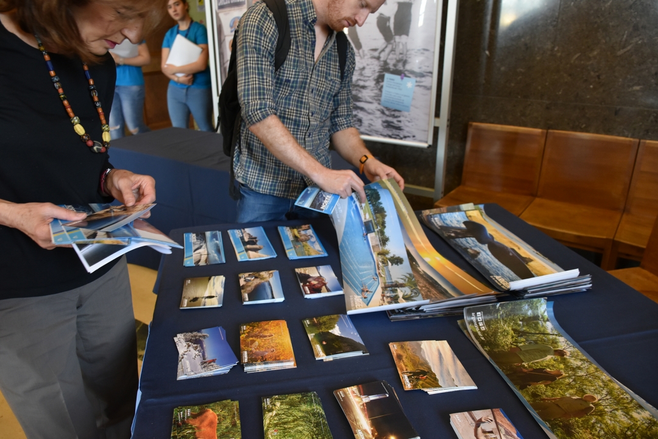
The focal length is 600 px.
Operator: Checking: how far is the beach photo postcard at (429, 366) from my camera right now? (Unit: feet) A rough figure will do.
Robot: 4 feet
Operator: Find the depth of the beaded necklace. (Unit: feet) A rough figure will do.
Robot: 4 feet
Operator: Quick check: the sunset photo postcard at (251, 243) wider than 0.6 feet? Answer yes or no.
Robot: no
Operator: Compute the depth of the sunset photo postcard at (251, 243) in camera coordinates. (Unit: feet) A rough figure will do.
Robot: 5 feet
